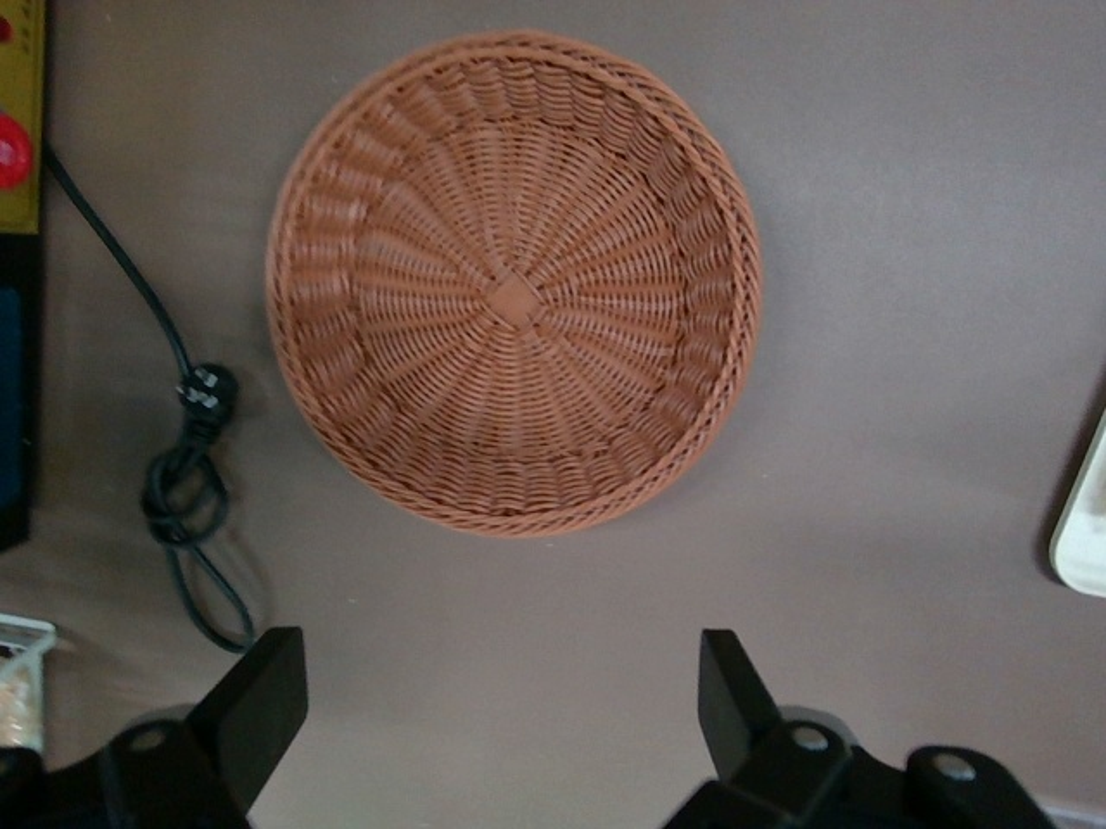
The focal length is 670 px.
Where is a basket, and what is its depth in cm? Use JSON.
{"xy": [515, 259], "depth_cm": 43.2}
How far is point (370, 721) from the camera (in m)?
0.539
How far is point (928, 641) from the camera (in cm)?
49.3
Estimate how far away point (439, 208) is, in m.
0.428
